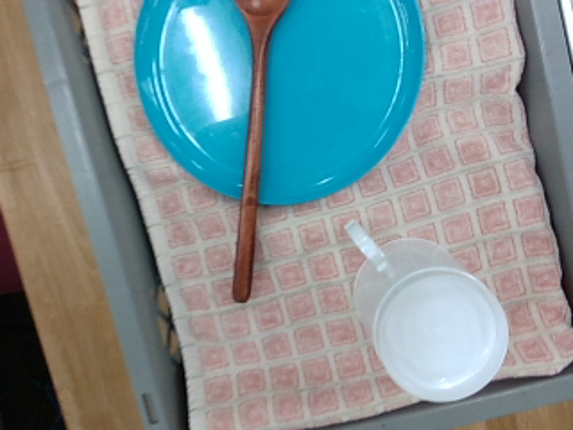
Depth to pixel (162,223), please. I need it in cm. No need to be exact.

around 37 centimetres

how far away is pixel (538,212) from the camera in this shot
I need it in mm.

around 339 millimetres

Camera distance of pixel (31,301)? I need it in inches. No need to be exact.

around 18 inches

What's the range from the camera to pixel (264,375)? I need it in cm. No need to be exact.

around 37 centimetres

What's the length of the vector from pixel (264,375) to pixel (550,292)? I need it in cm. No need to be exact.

around 19 centimetres

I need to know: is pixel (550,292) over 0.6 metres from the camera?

no

